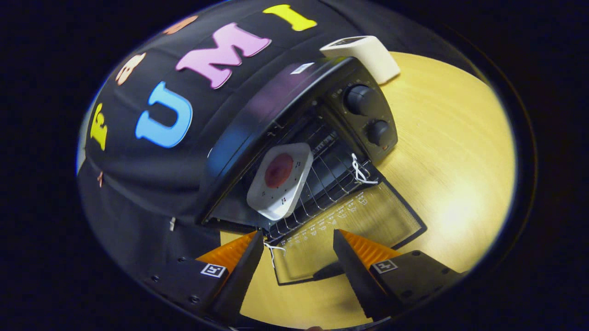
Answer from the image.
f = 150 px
Operator: Between the spot at <388, 227> and the toaster oven at <276, 115>, what's the distance, in meters? Answer in JSON.
Robot: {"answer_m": 0.227}
Operator: Depth estimate for the toaster oven at <276, 115>, please. Use meters. Answer in JSON.
Robot: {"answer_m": 0.123}
Operator: Could you estimate how far the spot at <412, 141> is from the camera, in meters? Answer in JSON.
Robot: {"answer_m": 0.210}
Operator: Compute the depth of the spot at <395, 203> in camera coordinates. Use meters. Answer in JSON.
Robot: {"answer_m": 0.194}
Operator: From the camera, how far is the spot at <296, 108>, in meters? Answer in JSON.
Robot: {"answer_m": 0.122}
